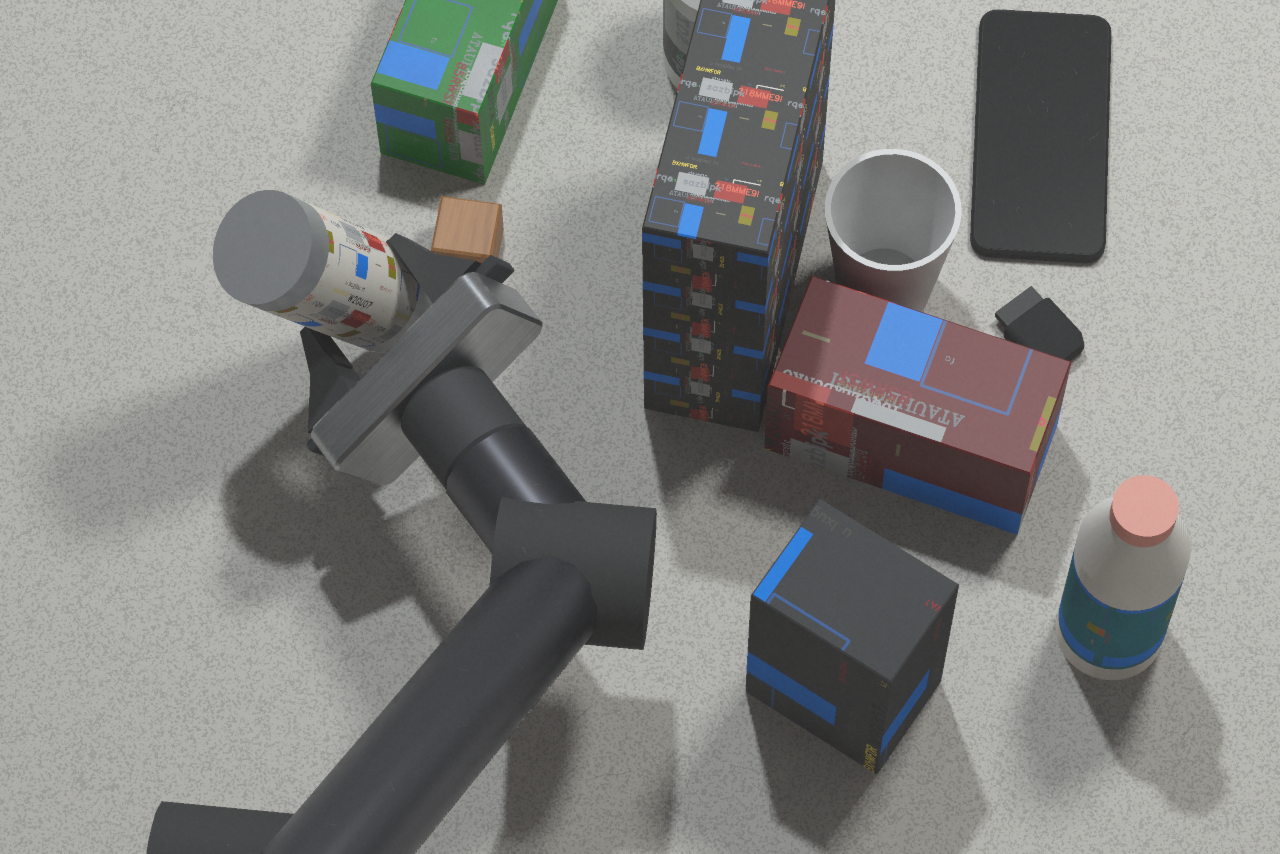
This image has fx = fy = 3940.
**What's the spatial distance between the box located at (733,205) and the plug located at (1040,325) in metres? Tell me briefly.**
0.25 m

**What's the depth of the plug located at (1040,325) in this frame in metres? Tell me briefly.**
About 1.97 m.

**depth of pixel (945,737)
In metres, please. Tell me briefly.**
I'd say 1.89 m.

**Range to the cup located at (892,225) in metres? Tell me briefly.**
1.98 m or so.

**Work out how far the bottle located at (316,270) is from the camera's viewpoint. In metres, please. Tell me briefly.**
The depth is 1.82 m.

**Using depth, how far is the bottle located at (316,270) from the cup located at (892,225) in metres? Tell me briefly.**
0.32 m

